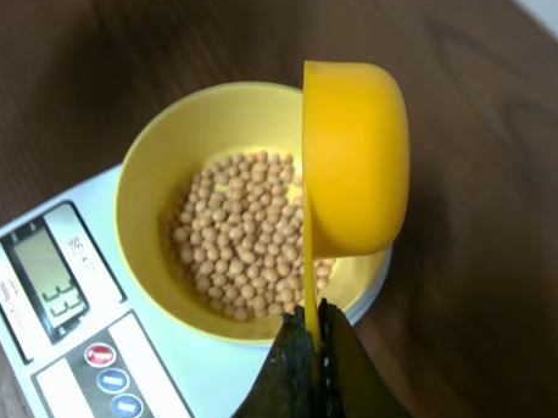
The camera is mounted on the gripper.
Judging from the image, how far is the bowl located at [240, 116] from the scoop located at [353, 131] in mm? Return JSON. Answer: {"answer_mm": 112}
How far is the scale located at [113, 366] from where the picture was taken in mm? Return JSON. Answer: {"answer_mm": 196}
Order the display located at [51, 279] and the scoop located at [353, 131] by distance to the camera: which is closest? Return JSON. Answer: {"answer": "scoop"}
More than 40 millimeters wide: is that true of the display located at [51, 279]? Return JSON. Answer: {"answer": false}
